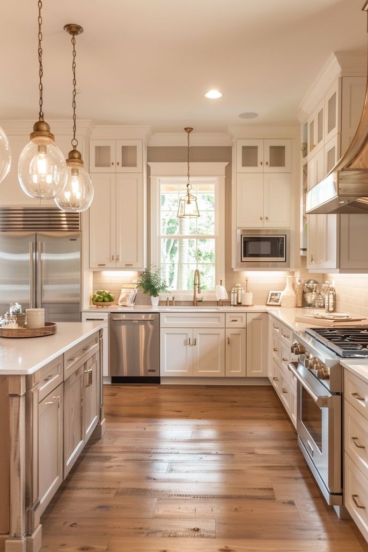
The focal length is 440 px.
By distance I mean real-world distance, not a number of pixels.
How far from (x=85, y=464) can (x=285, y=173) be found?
3.82 metres

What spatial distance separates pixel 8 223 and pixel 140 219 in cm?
150

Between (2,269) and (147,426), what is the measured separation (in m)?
2.55

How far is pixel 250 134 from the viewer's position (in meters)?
5.23

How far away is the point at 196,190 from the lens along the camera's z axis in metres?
5.70

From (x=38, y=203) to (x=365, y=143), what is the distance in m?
3.80

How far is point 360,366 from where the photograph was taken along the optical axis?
2.21 metres

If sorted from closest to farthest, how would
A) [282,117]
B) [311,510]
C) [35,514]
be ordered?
[35,514], [311,510], [282,117]

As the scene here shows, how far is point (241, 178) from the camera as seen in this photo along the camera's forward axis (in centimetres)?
525

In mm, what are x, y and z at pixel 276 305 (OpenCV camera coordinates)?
(1124, 359, 5338)

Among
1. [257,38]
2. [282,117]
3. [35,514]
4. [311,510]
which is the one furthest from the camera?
[282,117]

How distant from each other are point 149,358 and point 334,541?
3.17 metres

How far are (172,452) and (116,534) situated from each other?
41.0 inches

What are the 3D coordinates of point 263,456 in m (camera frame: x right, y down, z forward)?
(0.57, 1.29, 3.14)

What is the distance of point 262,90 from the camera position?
4157 millimetres

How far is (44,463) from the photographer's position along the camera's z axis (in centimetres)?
220

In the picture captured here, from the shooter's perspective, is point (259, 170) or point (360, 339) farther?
point (259, 170)

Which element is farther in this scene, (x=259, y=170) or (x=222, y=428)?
(x=259, y=170)

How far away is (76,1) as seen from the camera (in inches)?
110

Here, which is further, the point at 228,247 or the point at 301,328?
the point at 228,247

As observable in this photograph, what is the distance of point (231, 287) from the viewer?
561 centimetres

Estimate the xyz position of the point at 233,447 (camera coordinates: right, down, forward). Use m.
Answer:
(0.38, 1.29, 3.31)

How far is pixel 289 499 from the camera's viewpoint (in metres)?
2.56
